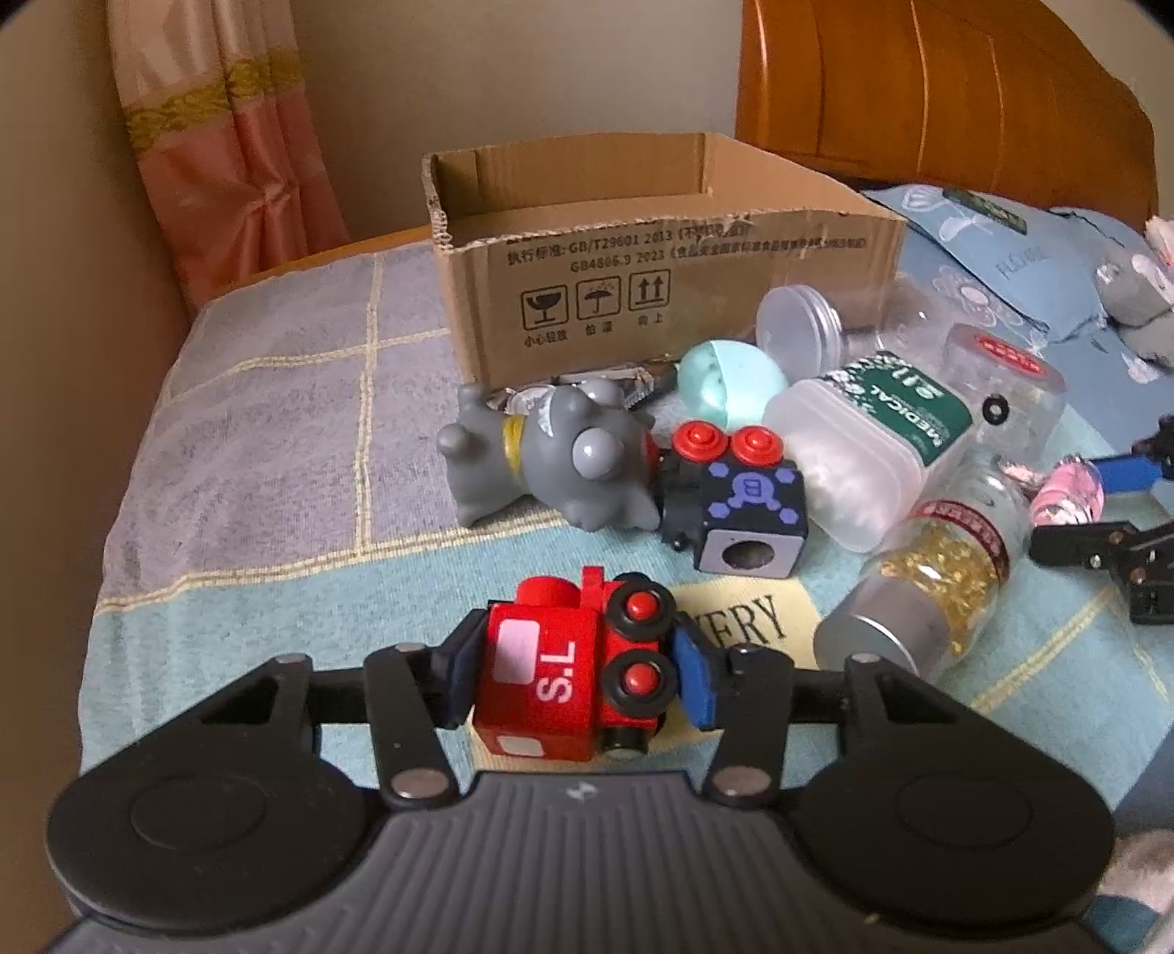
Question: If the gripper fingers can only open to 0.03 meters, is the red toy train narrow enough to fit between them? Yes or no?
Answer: No.

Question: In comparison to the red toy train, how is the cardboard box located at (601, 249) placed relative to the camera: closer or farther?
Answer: Farther.

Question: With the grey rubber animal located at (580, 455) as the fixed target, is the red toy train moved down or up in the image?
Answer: Up.

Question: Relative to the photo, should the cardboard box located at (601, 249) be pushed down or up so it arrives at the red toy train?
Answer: Down.

